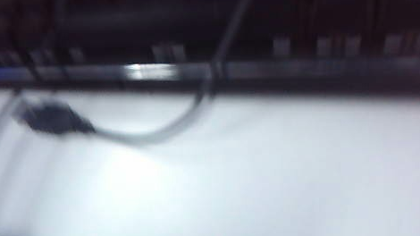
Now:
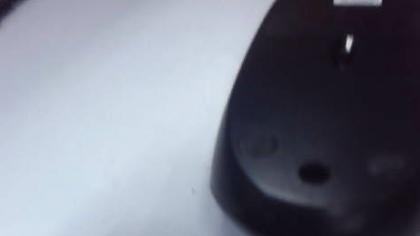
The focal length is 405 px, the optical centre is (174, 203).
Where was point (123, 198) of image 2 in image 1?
out of view
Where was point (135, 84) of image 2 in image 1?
out of view
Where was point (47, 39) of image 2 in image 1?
out of view
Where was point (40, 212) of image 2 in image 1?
out of view
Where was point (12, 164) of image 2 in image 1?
out of view
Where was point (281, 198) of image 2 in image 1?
out of view
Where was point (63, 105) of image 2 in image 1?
out of view
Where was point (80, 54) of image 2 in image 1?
out of view
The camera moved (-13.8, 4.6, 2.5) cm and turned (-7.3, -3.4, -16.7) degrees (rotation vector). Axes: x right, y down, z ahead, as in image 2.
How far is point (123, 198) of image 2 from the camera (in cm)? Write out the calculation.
Same point in image 1: out of view, so can't triangulate
Estimated depth ≈ 13.8 cm
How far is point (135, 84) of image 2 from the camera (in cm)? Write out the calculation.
Same point in image 1: out of view, so can't triangulate
Estimated depth ≈ 16.3 cm
